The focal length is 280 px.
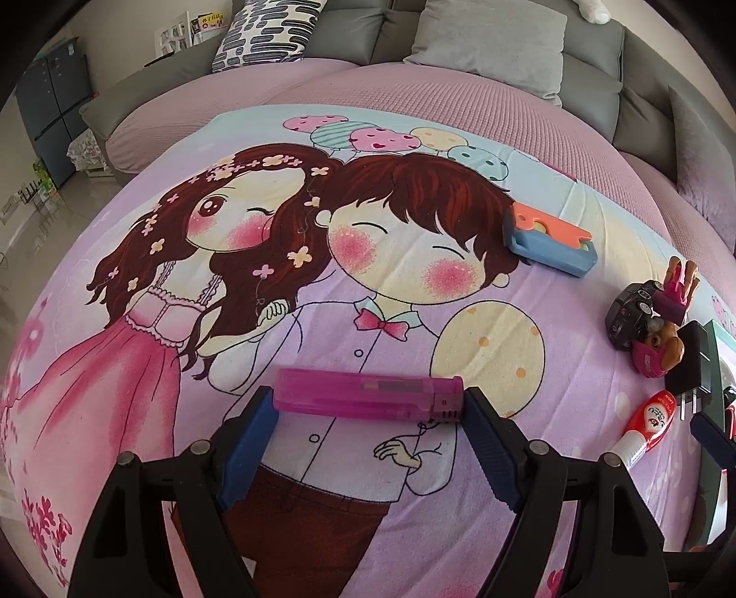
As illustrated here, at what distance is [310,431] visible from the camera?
10.8 cm

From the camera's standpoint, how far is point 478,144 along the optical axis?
0.753 ft

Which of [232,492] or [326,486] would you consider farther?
[326,486]

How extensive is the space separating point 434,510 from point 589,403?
10.0 cm

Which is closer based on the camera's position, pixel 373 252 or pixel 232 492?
pixel 232 492

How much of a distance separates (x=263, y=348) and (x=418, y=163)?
175 millimetres

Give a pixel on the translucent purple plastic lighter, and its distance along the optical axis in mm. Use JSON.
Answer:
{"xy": [368, 394], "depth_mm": 109}

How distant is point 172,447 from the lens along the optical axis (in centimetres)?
9.6

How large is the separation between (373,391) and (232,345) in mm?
71

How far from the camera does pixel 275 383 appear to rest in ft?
0.367

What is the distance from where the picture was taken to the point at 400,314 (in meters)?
0.137

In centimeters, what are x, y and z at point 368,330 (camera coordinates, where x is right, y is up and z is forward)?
(0.1, -0.7, 13.3)

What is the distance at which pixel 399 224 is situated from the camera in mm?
160

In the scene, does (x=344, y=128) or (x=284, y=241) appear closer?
(x=284, y=241)

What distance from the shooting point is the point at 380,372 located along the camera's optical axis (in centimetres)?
12.3

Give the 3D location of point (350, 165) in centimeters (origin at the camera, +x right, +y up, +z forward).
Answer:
(-1.2, 11.1, 18.6)

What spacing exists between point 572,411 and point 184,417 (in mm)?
189

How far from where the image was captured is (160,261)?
0.147 metres
